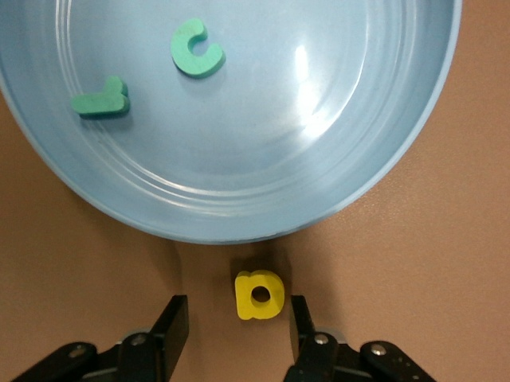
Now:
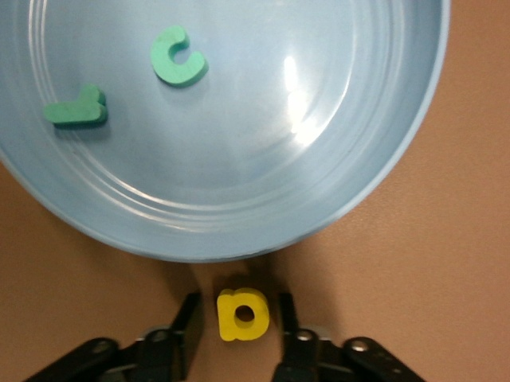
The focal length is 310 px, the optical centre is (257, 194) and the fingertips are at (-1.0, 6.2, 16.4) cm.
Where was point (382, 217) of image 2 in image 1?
[393, 202]
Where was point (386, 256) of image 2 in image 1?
[396, 240]
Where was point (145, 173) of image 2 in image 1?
[165, 160]
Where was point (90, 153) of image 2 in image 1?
[114, 142]
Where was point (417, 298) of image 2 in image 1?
[427, 281]
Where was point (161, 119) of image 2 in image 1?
[180, 109]
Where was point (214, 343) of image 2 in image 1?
[231, 322]
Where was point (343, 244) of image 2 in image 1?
[355, 228]
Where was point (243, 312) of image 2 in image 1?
[259, 292]
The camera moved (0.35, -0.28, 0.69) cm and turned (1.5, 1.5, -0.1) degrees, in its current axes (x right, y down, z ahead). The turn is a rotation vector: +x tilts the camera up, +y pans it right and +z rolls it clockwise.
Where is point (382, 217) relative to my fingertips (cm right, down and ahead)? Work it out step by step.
Same point in image 1: (393, 202)
Lens distortion: small
Without the rotation = (393, 202) rotated by (-1.5, -1.5, 0.1) degrees = (384, 210)
Disparity in y = 210 - 217 = -7 px, too small to triangulate
Depth by eye: about 15.1 cm
Right of the camera = (x - centre x) * depth / focal length = (382 - 257) * 15.1 / 310 = 6.1 cm
Down from the camera = (y - centre y) * depth / focal length = (217 - 194) * 15.1 / 310 = 1.1 cm
Offset = (right, down, depth) - fingertips = (6.1, 1.1, 15.1) - (-1.0, 6.2, 16.4) = (7.1, -5.1, -1.3) cm
Between the fingers? no
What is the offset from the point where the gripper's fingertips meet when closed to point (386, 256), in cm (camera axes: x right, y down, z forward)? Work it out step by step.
Same point in image 1: (396, 240)
Lens distortion: small
Without the rotation = (396, 240) rotated by (-1.5, -1.5, 0.1) degrees = (387, 248)
Disparity in y = 248 - 256 = -8 px, too small to triangulate
Depth by eye: about 15.2 cm
Right of the camera = (x - centre x) * depth / focal length = (386 - 257) * 15.2 / 310 = 6.3 cm
Down from the camera = (y - centre y) * depth / focal length = (256 - 194) * 15.2 / 310 = 3.0 cm
Offset = (right, down, depth) - fingertips = (6.3, 3.0, 15.2) - (-1.0, 6.2, 16.4) = (7.3, -3.2, -1.2) cm
Between the fingers? no
